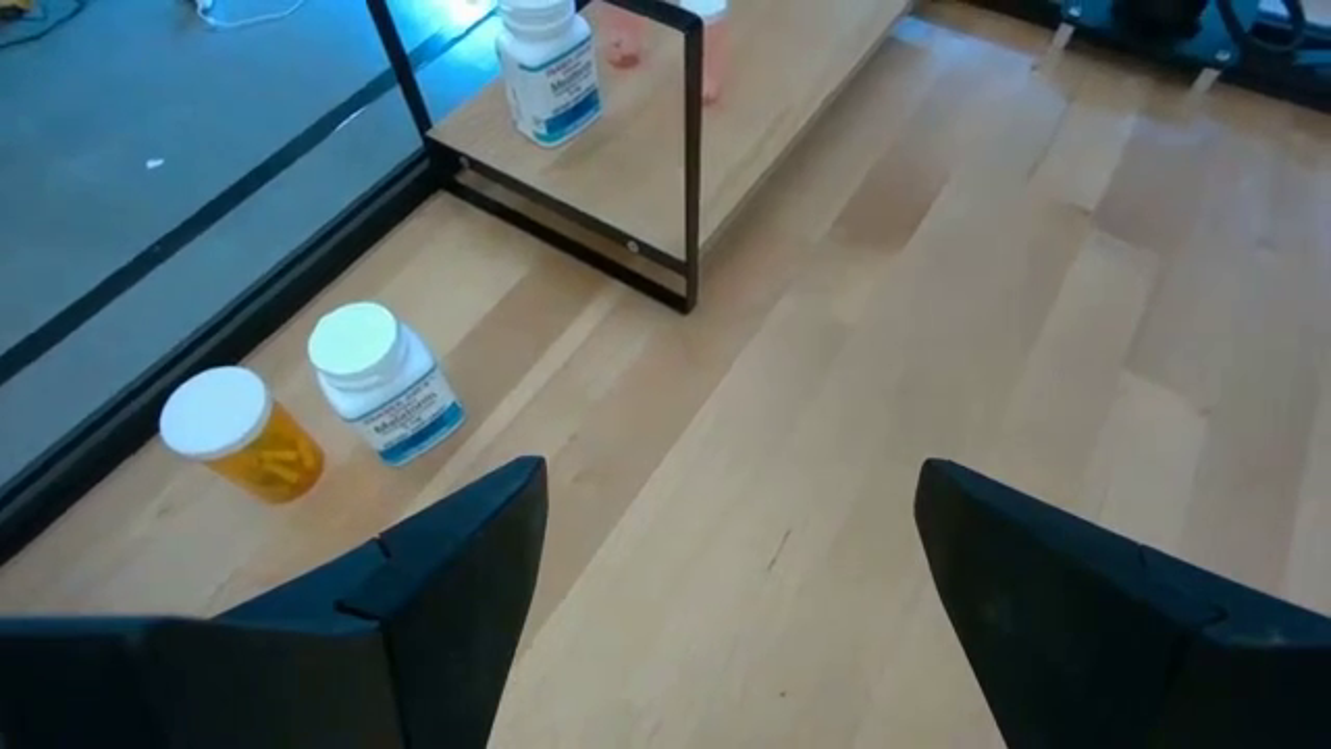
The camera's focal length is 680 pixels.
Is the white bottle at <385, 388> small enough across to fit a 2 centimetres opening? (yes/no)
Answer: No.
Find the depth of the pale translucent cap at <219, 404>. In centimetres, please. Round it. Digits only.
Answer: 30
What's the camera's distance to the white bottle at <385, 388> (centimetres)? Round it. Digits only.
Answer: 30
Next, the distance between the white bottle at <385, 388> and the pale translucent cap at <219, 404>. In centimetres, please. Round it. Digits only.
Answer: 7
